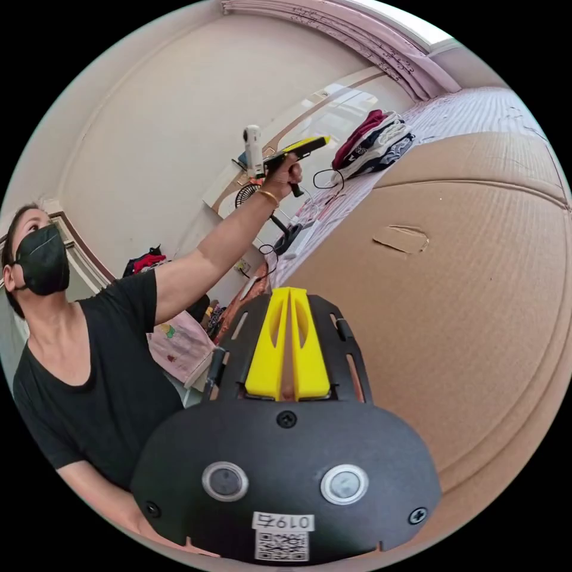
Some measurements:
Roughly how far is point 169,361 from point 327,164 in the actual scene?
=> 1.774 meters
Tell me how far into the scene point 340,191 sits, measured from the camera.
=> 0.677 meters
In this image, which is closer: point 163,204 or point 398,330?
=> point 398,330
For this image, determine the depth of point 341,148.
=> 0.594 meters
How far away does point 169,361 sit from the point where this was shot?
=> 0.989 meters
